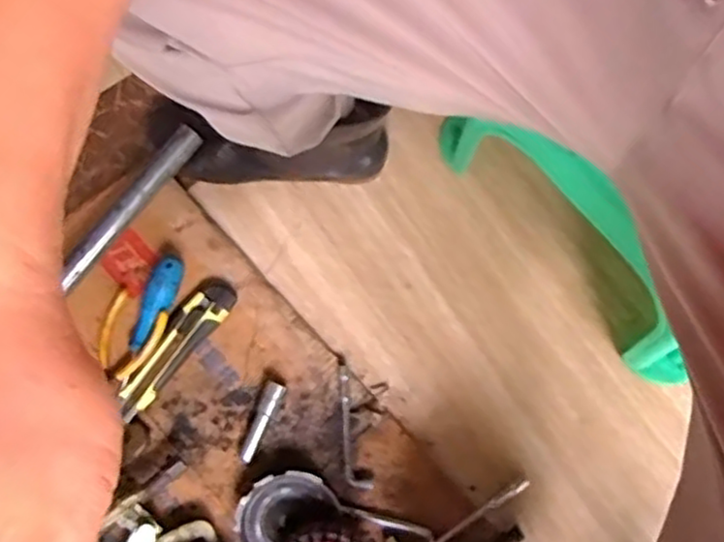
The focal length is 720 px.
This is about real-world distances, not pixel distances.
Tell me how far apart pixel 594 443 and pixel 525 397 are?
80 millimetres

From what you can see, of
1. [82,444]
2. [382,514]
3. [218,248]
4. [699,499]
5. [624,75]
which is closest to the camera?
[82,444]

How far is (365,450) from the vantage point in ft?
2.263

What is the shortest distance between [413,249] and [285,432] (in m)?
0.224

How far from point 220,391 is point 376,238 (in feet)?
0.727

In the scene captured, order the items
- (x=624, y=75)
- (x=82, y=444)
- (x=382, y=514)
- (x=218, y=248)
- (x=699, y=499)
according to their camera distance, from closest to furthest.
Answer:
1. (x=82, y=444)
2. (x=624, y=75)
3. (x=699, y=499)
4. (x=382, y=514)
5. (x=218, y=248)

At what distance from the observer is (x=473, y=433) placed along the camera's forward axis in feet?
2.280

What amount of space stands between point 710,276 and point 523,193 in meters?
0.439

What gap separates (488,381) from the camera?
0.709 m

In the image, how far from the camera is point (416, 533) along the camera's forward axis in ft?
2.176

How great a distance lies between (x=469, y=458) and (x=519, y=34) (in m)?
0.456

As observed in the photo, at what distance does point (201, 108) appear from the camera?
511 mm

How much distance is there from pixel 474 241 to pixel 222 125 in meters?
0.308

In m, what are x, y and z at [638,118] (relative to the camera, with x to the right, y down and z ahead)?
(0.131, -0.072, 0.336)

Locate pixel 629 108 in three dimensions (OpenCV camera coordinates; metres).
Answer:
(0.127, -0.077, 0.336)

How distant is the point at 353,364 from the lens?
72.1 cm

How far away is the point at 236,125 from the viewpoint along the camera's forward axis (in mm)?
538

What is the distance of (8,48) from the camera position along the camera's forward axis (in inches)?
7.82

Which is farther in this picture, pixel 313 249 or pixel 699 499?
pixel 313 249

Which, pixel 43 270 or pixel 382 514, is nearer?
pixel 43 270

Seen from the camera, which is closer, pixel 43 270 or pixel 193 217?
pixel 43 270

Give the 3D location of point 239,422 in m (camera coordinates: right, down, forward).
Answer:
(-0.119, 0.148, 0.708)

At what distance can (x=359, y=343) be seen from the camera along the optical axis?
72.7cm
